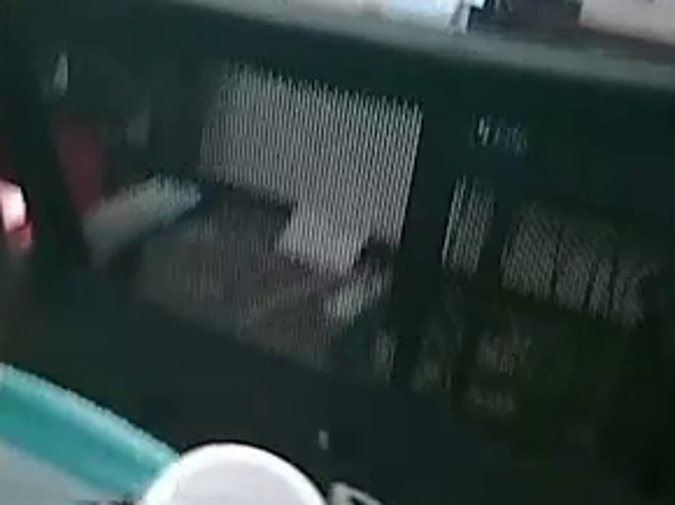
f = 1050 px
Depth reading at point x=652, y=112?
1) 0.43 metres
2) 0.77 metres
3) 1.39 metres
1
point x=592, y=61 or point x=382, y=313 nearer to camera
1) point x=382, y=313
2) point x=592, y=61
2
How far is point x=250, y=212 from where the picture was taken?
1) 1.16 metres
2) 0.53 metres
3) 0.79 metres
2
distance point x=604, y=36 and point x=250, y=212
1) 0.77 metres
2) 0.43 metres
1
